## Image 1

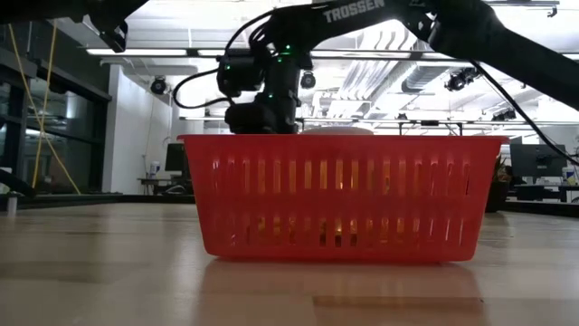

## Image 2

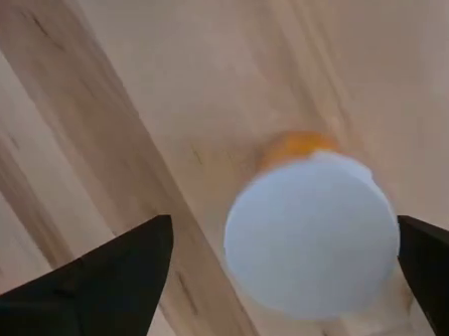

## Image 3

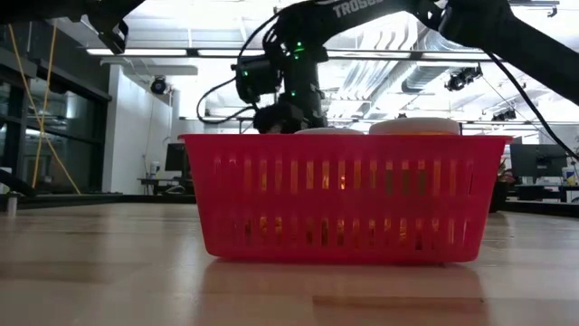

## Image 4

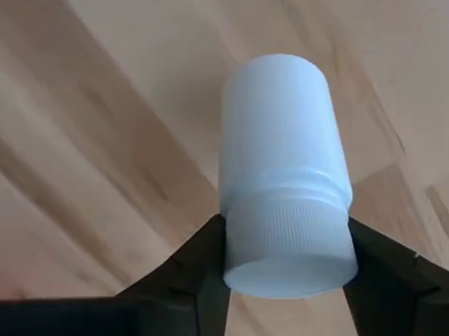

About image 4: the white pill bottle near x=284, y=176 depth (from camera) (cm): 8.4
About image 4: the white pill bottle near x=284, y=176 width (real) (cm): 3.8
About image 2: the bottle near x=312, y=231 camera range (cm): 8.1
